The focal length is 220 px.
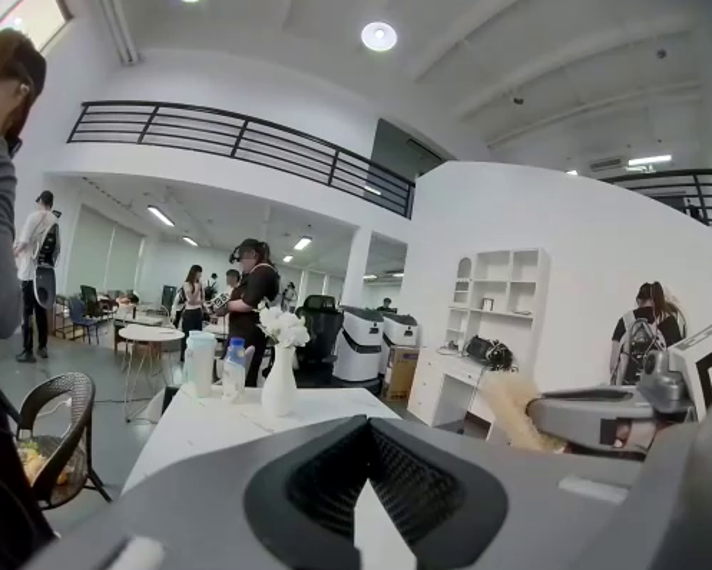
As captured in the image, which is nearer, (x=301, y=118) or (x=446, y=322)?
(x=446, y=322)

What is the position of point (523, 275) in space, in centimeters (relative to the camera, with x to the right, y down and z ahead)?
(174.7, -13.9, 192.3)

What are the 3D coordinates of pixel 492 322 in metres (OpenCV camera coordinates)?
(1.521, 0.397, 2.135)

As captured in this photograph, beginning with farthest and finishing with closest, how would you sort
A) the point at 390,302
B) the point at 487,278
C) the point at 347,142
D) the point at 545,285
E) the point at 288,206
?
the point at 390,302 > the point at 347,142 > the point at 288,206 > the point at 487,278 > the point at 545,285

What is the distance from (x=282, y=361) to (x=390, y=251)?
13.474 ft

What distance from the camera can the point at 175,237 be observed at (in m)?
5.002

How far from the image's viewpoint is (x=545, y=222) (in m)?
1.818

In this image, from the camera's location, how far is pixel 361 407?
687mm

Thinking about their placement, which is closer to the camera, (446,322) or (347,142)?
(446,322)

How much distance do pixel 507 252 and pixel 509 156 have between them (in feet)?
11.645

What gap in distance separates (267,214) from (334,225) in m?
1.230

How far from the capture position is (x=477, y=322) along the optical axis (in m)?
2.297

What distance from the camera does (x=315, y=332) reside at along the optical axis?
2.149 metres

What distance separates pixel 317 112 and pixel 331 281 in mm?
3845

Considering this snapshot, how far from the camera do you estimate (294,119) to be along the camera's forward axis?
3.246 meters

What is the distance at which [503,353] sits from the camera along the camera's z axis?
1.650m

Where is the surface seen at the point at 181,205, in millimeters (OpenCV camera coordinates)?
(-3479, -1677, 3616)

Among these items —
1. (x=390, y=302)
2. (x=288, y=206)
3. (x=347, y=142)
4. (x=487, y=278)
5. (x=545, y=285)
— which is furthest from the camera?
(x=390, y=302)

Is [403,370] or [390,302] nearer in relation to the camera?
[403,370]

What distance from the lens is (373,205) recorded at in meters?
3.776

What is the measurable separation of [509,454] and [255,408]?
2.245 feet

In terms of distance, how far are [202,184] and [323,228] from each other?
7.071ft

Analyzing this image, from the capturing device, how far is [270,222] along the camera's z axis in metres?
4.100
